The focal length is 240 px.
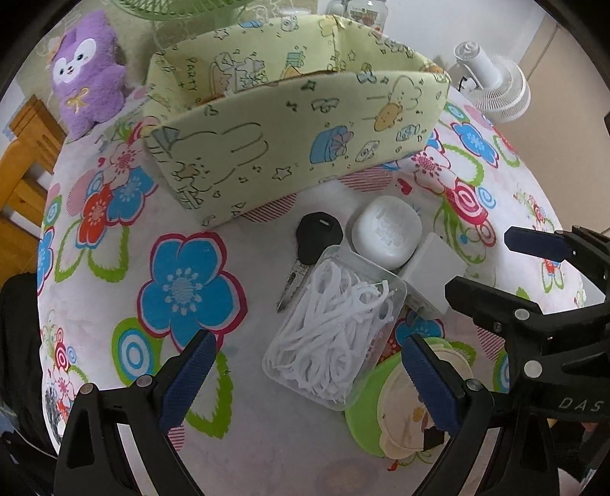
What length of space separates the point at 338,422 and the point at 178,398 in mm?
105

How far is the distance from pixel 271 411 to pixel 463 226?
0.702 feet

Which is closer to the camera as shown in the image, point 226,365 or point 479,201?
point 226,365

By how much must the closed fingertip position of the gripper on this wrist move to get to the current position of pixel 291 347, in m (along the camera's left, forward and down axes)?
(0.008, -0.004, 0.010)

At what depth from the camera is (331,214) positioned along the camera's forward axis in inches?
6.68

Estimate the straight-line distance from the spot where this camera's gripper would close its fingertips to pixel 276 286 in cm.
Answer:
3.6

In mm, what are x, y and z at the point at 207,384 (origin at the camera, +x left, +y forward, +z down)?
(65, 129, 77)

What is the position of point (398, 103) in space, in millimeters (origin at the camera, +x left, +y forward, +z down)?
(-56, 110, -100)

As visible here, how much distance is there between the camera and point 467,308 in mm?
93

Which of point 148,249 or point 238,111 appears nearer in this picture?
point 238,111

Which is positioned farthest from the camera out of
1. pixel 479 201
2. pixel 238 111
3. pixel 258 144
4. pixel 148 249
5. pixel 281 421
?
pixel 479 201

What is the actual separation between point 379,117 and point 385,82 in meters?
0.028

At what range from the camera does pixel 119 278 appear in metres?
0.144

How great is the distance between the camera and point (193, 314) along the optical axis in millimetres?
142

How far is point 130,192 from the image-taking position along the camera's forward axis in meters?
0.167

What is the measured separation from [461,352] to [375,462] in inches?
4.11

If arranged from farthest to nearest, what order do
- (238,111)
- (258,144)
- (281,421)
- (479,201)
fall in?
(479,201)
(281,421)
(258,144)
(238,111)

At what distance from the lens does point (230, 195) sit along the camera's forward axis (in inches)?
5.23

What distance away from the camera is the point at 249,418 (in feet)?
0.409

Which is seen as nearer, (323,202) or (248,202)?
(248,202)

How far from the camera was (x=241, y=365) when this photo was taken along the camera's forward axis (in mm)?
135

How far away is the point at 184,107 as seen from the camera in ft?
0.506

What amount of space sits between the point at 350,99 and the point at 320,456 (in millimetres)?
215

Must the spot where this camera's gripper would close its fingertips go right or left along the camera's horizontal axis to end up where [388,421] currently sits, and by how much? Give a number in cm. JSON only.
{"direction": "right", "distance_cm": 5.0}

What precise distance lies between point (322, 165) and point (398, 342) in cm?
13.0

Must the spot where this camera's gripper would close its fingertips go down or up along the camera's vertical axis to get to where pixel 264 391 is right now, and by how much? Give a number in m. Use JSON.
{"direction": "down", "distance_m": 0.044}

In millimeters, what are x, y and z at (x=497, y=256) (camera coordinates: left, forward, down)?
(-183, 170, -10)
